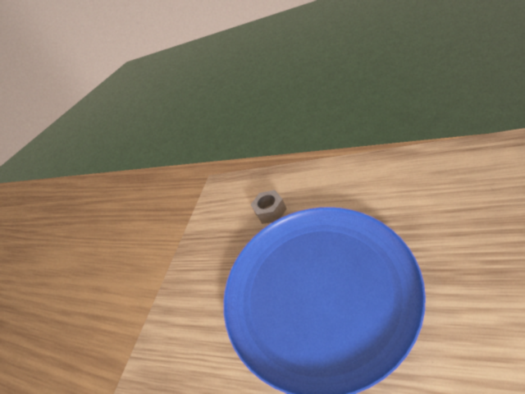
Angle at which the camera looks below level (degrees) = 41
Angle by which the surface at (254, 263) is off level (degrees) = 20
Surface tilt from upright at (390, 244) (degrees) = 62
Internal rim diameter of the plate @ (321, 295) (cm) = 18.8
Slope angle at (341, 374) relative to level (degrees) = 19
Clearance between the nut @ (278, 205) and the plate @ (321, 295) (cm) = 1.4
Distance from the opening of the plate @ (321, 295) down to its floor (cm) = 1.4
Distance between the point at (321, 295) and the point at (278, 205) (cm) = 12.6
